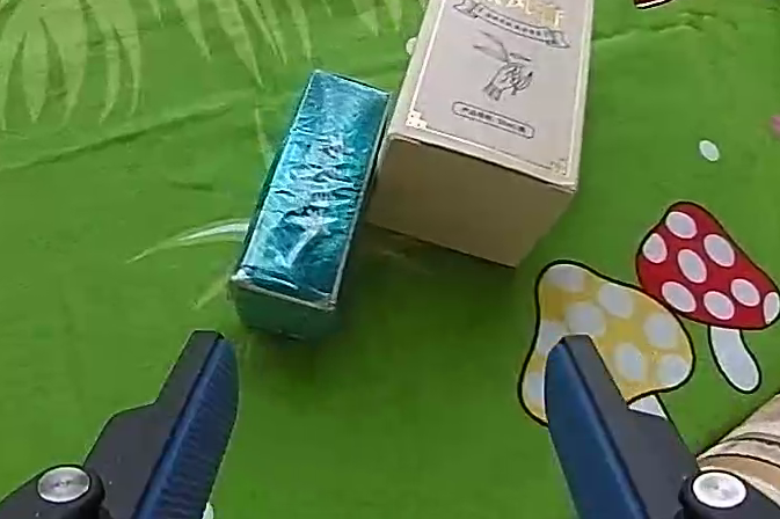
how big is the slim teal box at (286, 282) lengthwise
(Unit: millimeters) About 75 mm.
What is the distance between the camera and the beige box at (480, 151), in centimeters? It's 18.1 cm away.
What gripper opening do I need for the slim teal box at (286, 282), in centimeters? 2.6 cm or so.
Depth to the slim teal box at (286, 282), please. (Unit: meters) 0.173 m or so.
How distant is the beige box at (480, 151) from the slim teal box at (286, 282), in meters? I get 0.059 m.
